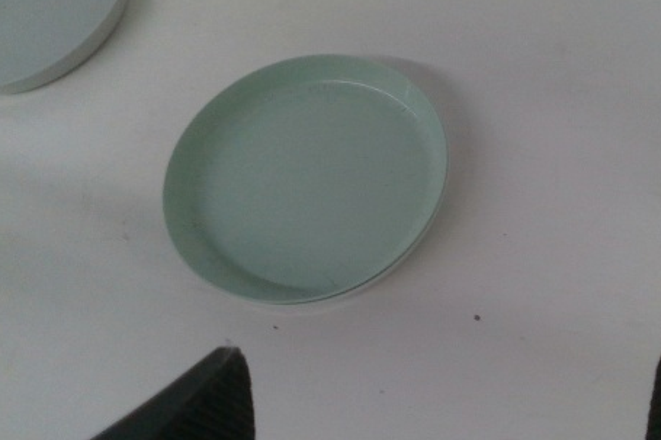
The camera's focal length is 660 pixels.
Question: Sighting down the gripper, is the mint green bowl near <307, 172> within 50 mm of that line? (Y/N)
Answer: N

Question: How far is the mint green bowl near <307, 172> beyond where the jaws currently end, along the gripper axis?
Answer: 326 mm

